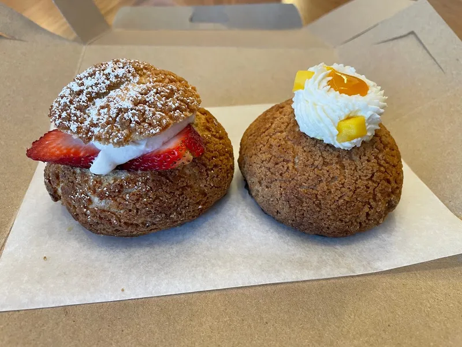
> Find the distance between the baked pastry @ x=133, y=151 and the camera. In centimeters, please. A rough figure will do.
Around 24 cm
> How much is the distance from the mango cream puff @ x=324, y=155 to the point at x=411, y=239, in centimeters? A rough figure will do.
Around 5 cm
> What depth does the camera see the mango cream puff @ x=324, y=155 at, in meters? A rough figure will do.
Around 0.25 m
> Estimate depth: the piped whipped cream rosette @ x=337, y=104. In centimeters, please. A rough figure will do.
Around 24 cm
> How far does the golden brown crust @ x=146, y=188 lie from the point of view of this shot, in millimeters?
Around 243 mm
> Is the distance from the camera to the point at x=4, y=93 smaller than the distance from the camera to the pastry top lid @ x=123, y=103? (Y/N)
N
